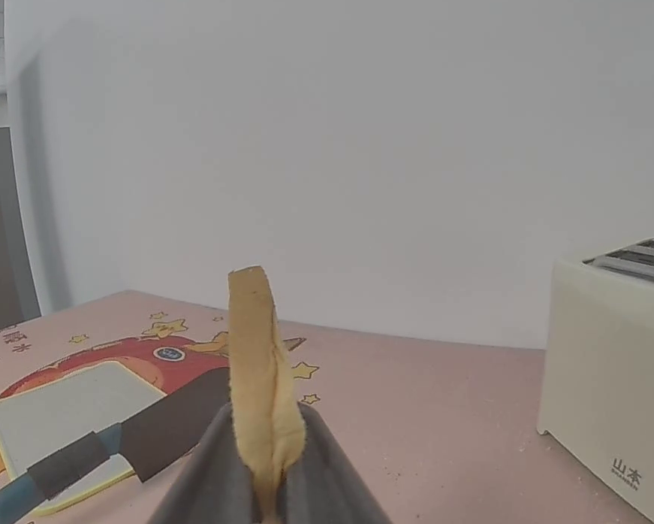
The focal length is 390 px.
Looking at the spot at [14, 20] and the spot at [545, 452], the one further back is the spot at [14, 20].
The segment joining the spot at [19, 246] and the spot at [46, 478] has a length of 159.9 cm.
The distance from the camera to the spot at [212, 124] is 64.3 cm.
